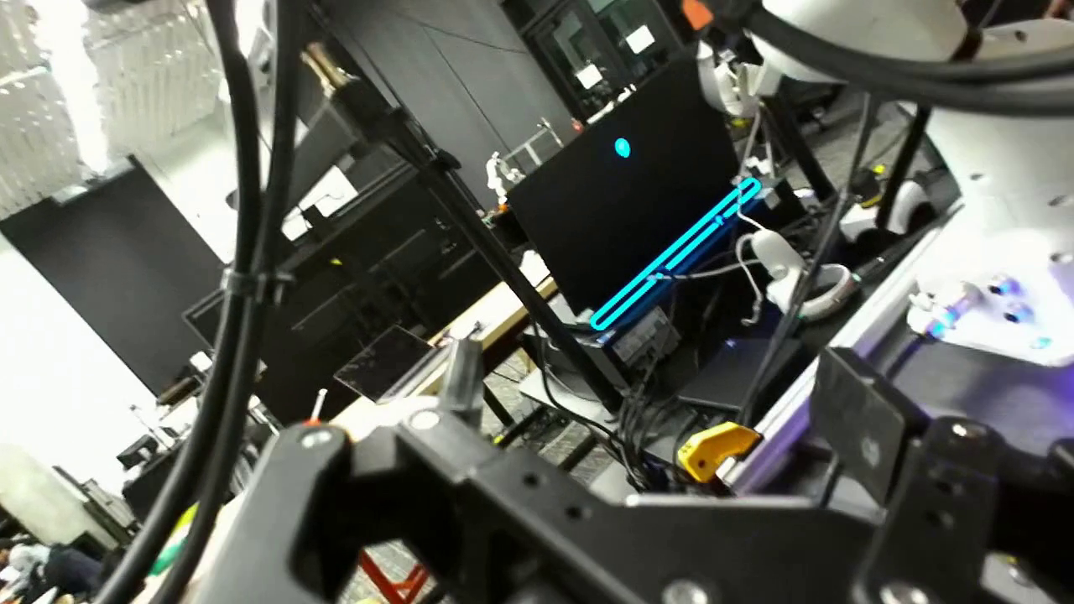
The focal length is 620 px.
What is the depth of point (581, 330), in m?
0.954
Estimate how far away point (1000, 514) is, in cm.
11.3
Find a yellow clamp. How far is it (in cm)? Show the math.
Position in the image: (728, 439)
Edge pixels: (686, 469), (744, 426)
Size in pixels = √((744 − 686)² + (469 − 426)²) = 72 px
Real size ≈ 7.0 cm
Depth = focal length × real size ÷ size in pixels = 620 × 7.0 ÷ 72 = 60.3 cm
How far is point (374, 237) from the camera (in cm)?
264.4
